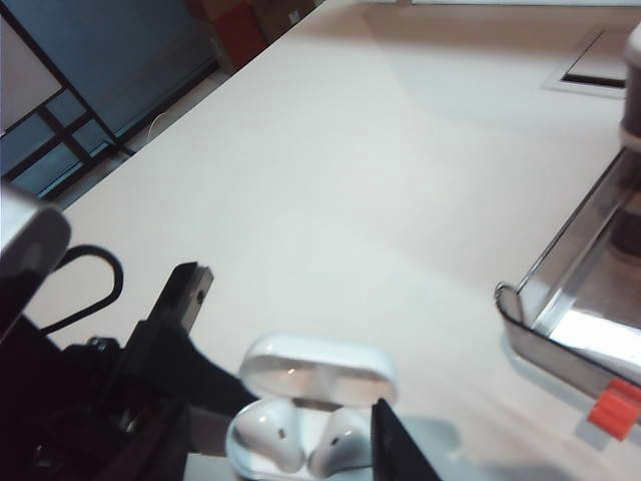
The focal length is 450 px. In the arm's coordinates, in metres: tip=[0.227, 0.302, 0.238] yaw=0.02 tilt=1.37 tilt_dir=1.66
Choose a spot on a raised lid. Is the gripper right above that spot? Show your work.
Raised lid: at (316, 365)
Spot straight below the gripper: (318, 456)
Error right in the picture ≈ 0.000 m
Error up in the picture ≈ 0.021 m
Picture right, in the arm's axes = (cos(yaw), sin(yaw)) = (cos(0.02), sin(0.02)) = (1.000, 0.020)
Picture up, in the arm's axes = (-sin(yaw), cos(yaw)) = (-0.020, 1.000)
Move = error right × picture right + error up × picture up = 0.000 × (1.000, 0.020) + 0.021 × (-0.020, 1.000) = (0.000, 0.021) m
New position = tip + move = (0.227, 0.302) + (0.000, 0.021) = (0.227, 0.323) m
Length of the move = √(0.000² + 0.021²) = 0.021 m
Lined up (within 0.02 m)? 0.021 ≥ 0.02, so no
